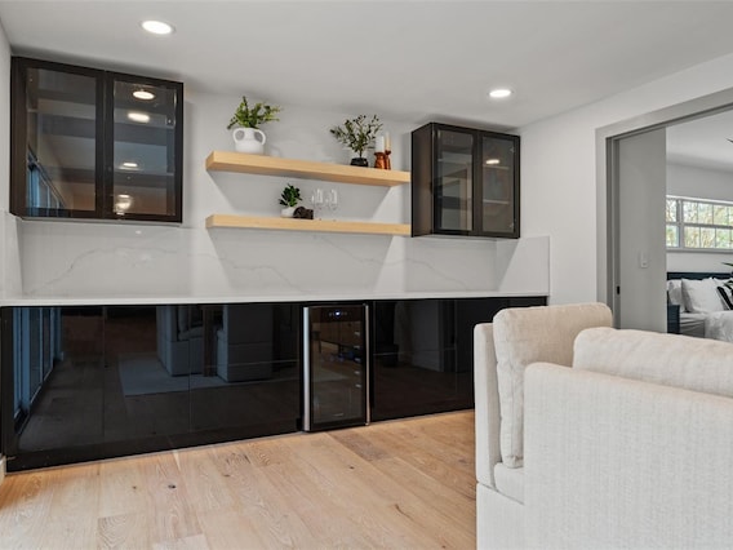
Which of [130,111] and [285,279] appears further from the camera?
[285,279]

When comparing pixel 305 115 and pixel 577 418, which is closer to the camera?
pixel 577 418

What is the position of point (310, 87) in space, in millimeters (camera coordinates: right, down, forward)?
(-373, -1246, 3656)

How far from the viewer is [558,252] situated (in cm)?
427

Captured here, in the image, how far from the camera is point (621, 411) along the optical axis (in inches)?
44.9

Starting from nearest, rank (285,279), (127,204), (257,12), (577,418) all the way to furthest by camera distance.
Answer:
(577,418) < (257,12) < (127,204) < (285,279)

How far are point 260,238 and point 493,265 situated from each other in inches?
84.3

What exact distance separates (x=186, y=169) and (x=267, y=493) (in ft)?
7.41

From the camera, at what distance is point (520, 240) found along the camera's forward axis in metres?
4.63

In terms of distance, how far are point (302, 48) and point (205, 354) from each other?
1.81m

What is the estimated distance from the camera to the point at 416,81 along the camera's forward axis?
3.56 metres

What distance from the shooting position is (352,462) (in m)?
2.95

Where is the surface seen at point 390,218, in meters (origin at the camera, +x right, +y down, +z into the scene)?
(0.19, -0.45, 4.47)

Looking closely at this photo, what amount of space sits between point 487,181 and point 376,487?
2.72m

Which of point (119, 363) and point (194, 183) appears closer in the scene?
point (119, 363)

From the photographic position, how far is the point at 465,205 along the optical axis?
4.34 m

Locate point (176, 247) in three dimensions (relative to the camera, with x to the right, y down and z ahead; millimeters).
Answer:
(-1281, -187, 3702)

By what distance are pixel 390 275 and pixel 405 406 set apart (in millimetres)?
1093

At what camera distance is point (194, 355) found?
316 centimetres

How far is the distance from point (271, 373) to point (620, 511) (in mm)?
2515

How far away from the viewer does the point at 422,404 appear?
3929 millimetres

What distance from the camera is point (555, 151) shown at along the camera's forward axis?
4.30 m

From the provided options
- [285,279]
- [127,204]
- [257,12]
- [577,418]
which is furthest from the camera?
[285,279]
